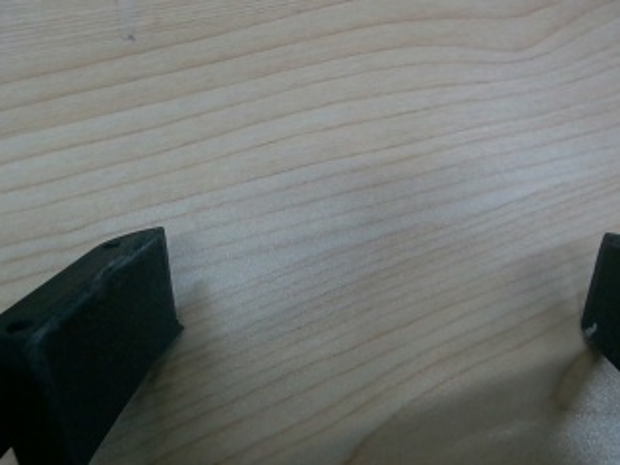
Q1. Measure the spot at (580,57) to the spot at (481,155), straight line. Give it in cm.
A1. 5.2

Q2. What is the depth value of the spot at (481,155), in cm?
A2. 11.2

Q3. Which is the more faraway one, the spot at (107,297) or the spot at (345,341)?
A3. spot at (345,341)

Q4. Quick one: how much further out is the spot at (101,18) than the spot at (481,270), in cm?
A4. 4.2

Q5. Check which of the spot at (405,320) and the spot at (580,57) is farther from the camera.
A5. spot at (580,57)

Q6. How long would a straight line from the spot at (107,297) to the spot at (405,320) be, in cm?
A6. 6.1

